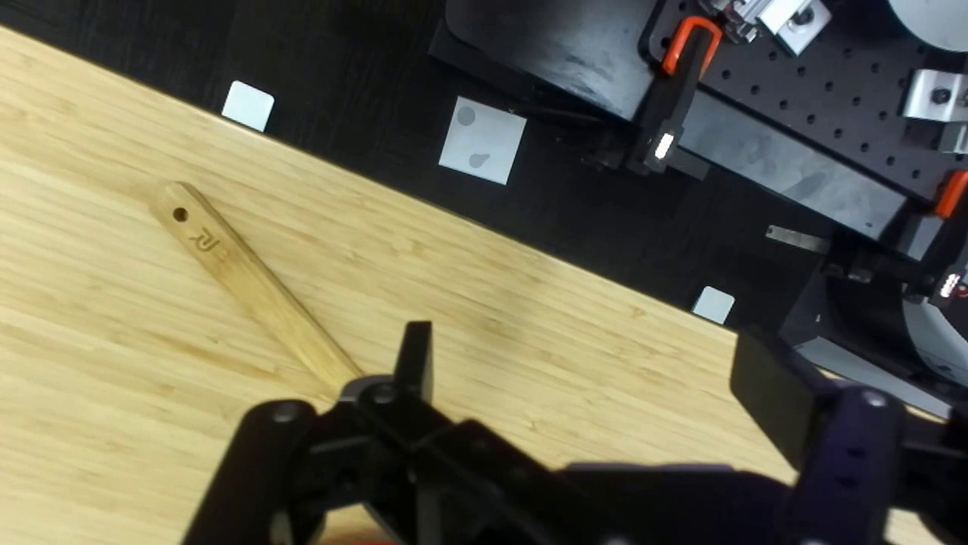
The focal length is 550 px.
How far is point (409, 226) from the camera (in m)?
0.32
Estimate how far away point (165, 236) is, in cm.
30.7
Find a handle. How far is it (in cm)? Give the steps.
Position in the image: (261, 291)
Edges: (236, 302), (271, 271)
Size in pixels = √((271 - 236)² + (302 - 271)²) = 47 px
Physical size ≈ 2.6 cm
Distance from the camera = focal length · physical size / size in pixels = 550 · 2.6 / 47 = 30.4 cm
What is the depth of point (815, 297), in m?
1.38
